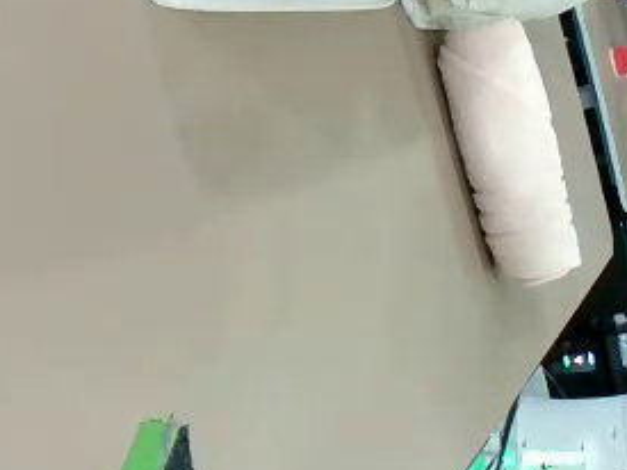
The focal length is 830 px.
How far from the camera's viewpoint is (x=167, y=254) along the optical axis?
1.126ft

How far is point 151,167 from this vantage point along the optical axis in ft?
1.126

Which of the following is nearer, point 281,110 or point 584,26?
point 281,110

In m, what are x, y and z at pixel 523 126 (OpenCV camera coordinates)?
(0.163, -0.084, 0.626)

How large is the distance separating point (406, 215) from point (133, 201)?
257 millimetres

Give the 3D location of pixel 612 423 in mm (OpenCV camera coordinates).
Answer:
(373, 242, 982)

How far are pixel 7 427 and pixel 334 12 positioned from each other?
0.345 metres

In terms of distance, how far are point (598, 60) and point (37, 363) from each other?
189.9 centimetres

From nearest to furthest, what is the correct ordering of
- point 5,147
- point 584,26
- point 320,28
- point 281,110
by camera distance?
1. point 5,147
2. point 281,110
3. point 320,28
4. point 584,26

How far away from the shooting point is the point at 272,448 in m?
0.380

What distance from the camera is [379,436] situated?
0.465 meters

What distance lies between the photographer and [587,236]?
3.285ft

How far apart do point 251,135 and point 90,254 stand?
5.23 inches

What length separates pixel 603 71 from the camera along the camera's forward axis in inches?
76.60

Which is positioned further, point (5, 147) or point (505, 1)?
point (505, 1)

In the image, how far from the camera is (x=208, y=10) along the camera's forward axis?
39.6 centimetres

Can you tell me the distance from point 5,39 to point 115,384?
0.133m

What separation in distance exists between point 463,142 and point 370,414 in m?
0.266

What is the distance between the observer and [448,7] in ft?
2.037

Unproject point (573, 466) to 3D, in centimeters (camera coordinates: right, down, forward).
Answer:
(32.1, 29.4, 97.7)

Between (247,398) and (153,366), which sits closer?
(153,366)

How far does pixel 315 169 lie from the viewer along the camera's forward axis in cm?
45.8

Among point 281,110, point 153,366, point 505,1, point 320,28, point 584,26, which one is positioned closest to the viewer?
point 153,366
